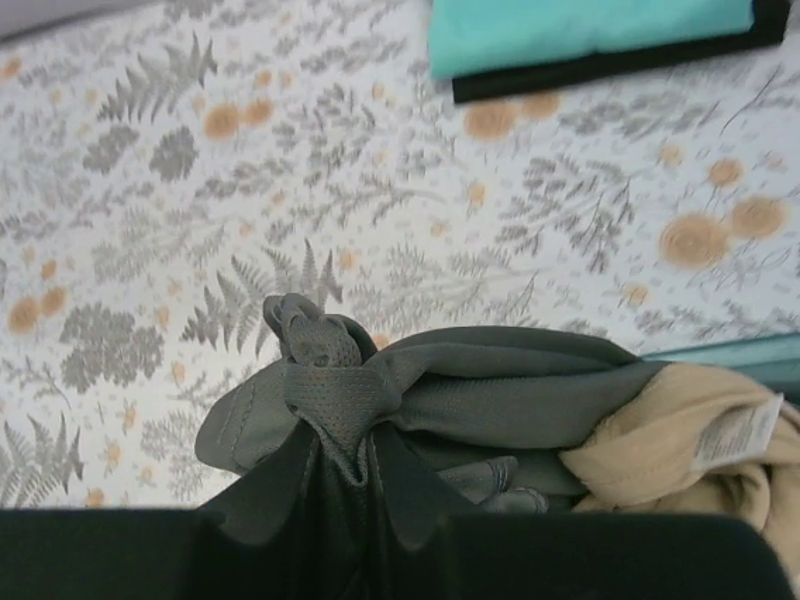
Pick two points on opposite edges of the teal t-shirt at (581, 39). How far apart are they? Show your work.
Real size ~ 18.6 cm
Edge pixels: (430, 39), (692, 39)
Size in the image = 692 - 430 = 262 px
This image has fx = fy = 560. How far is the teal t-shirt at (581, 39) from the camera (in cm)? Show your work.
Depth = focal length * real size / size in the image = 560 * 18.6 / 262 = 39.8 cm
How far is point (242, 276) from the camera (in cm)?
49.1
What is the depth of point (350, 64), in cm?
51.0
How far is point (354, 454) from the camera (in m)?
0.12
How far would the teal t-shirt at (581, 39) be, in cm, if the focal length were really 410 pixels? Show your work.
Depth = focal length * real size / size in the image = 410 * 18.6 / 262 = 29.1 cm
